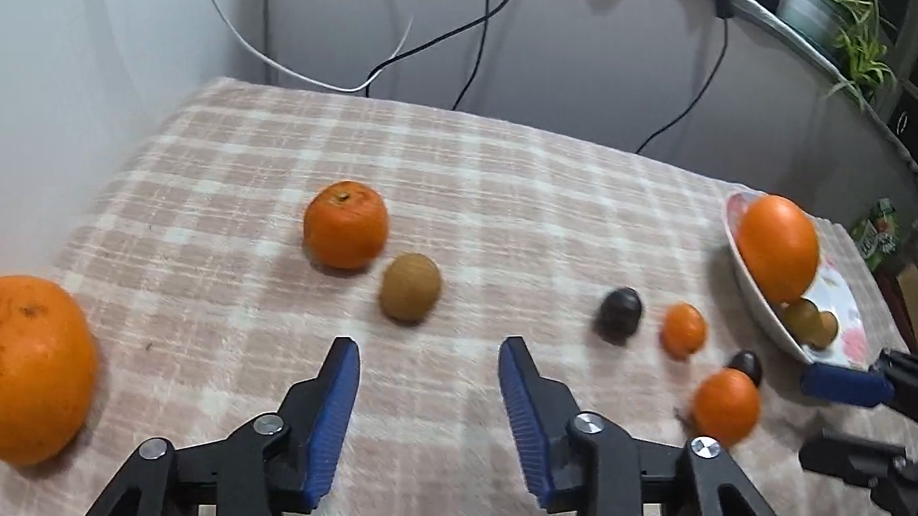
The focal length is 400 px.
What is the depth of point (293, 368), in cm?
14.3
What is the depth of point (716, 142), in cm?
46.3
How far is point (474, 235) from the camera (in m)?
0.209
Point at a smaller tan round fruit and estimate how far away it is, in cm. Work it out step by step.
Pixel: (411, 283)
Endpoints: (403, 321), (418, 254)
Size in the image = √((418 - 403)² + (321 - 254)²) = 69 px
Physical size ≈ 2.8 cm
Depth = focal length × physical size / size in the image = 400 × 2.8 / 69 = 16.2 cm
